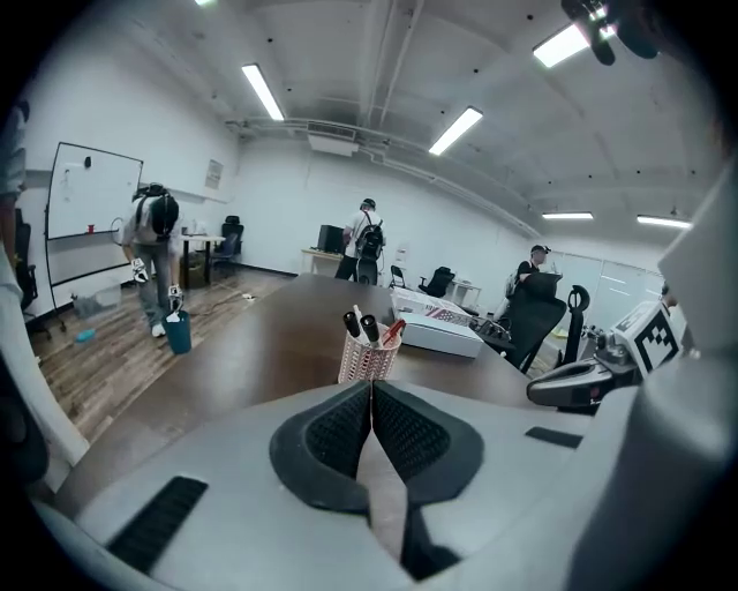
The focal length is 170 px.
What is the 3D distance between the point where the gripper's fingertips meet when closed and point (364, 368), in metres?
0.14

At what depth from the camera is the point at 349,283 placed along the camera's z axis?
3.432 ft

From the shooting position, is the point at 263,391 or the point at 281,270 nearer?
the point at 263,391

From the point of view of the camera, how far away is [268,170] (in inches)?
121.62

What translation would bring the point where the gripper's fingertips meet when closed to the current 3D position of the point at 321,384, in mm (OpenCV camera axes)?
(-88, 93, 149)

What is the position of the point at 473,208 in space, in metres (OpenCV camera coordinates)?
(2.565, -2.166, 3.714)

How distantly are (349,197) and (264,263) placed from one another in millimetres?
2410

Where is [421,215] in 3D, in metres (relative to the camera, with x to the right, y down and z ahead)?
(1.168, -1.829, 3.696)

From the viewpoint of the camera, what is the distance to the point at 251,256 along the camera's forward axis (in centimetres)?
350.2

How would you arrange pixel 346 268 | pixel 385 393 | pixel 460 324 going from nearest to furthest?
pixel 385 393 → pixel 460 324 → pixel 346 268

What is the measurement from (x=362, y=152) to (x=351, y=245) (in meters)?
2.80

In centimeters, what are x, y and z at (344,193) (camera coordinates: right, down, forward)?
(-56.6, -220.9, 344.2)

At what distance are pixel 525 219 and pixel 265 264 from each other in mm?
6773

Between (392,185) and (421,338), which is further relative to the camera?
(392,185)

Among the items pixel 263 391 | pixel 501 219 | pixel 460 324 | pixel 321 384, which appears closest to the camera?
pixel 263 391

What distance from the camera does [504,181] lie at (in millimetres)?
3045

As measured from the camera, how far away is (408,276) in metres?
4.01

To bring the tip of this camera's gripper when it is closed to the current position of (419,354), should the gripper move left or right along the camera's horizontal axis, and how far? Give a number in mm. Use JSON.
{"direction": "right", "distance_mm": 116}

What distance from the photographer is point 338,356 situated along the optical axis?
348 millimetres

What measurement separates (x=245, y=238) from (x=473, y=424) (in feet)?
15.14

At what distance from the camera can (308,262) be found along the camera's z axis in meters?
3.49

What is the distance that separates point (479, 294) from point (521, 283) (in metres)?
3.51

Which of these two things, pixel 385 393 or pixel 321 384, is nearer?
pixel 385 393

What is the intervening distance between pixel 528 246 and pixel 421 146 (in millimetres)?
4217

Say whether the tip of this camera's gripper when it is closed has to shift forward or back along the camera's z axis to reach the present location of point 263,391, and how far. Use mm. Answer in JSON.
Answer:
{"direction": "forward", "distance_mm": 101}

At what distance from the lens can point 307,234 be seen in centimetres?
356.8

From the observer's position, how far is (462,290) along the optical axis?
13.136 ft
